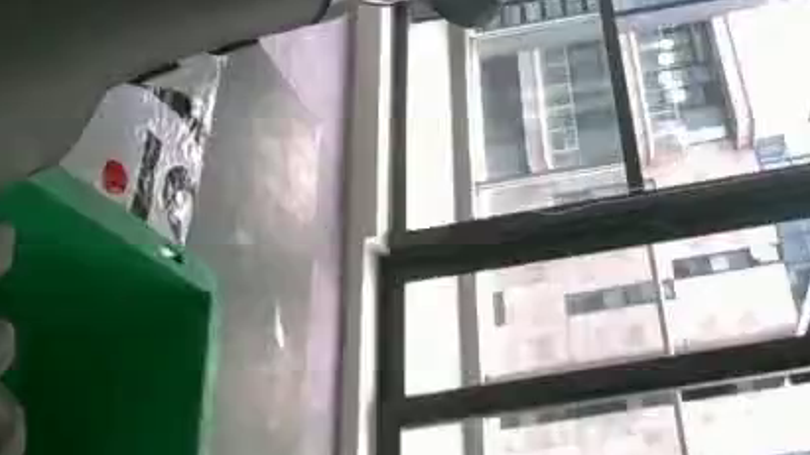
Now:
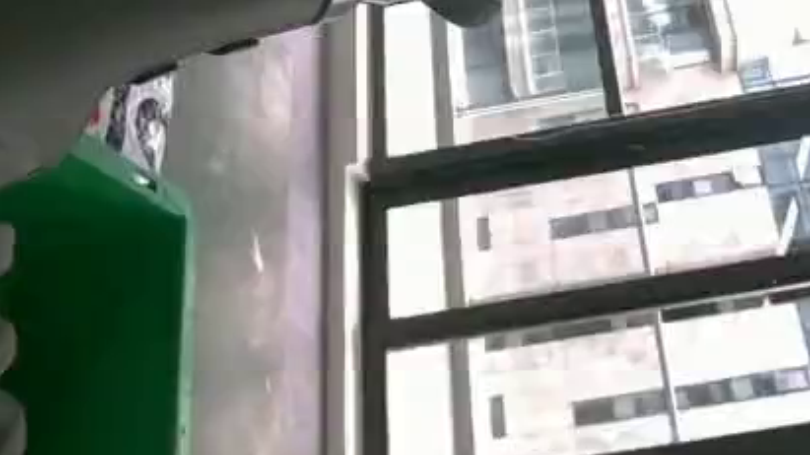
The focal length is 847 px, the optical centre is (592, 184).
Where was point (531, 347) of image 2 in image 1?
[545, 426]
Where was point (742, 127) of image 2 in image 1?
[760, 202]
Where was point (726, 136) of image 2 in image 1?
[744, 212]
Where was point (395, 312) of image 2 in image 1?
[410, 389]
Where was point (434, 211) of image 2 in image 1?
[451, 286]
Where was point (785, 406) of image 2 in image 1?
out of view
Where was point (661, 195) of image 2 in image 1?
[678, 272]
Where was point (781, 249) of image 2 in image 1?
[801, 328]
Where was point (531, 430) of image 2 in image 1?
out of view
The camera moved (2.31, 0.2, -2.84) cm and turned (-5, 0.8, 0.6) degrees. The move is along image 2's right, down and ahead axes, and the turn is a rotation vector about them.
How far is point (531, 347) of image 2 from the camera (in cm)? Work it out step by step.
Match in image 1: (545, 426)
Lens distortion: small
Without the rotation = (545, 426) rotated by (5, -0.8, -0.6) degrees = (536, 348)
Disparity in x = 536 - 531 = 5 px, too small to triangulate
Estimated depth ≈ 259.9 cm
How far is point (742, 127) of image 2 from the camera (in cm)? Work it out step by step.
Match in image 1: (760, 202)
Lens distortion: small
Without the rotation = (760, 202) rotated by (5, -0.8, -0.6) degrees = (748, 126)
Disparity in x = 748 - 742 = 6 px, too small to triangulate
Estimated depth ≈ 275.4 cm
